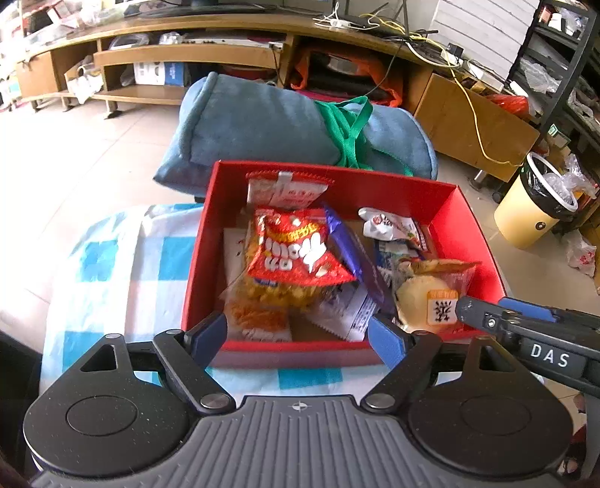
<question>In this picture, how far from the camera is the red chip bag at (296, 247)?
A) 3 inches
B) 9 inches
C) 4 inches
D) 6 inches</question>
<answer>B) 9 inches</answer>
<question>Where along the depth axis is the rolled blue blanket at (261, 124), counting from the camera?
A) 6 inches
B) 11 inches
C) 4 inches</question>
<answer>B) 11 inches</answer>
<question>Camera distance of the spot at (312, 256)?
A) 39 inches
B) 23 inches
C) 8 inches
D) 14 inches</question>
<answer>C) 8 inches</answer>
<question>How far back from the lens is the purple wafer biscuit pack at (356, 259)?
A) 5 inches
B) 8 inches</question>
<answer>B) 8 inches</answer>
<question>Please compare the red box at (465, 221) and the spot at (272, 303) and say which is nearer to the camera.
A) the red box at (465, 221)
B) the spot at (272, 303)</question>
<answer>B) the spot at (272, 303)</answer>
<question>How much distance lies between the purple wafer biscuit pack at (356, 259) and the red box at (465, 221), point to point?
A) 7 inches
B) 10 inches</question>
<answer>A) 7 inches</answer>
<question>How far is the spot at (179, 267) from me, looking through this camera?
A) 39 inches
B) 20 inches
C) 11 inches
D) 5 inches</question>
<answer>C) 11 inches</answer>
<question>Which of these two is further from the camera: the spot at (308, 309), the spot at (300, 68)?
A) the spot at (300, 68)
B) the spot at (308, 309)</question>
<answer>A) the spot at (300, 68)</answer>
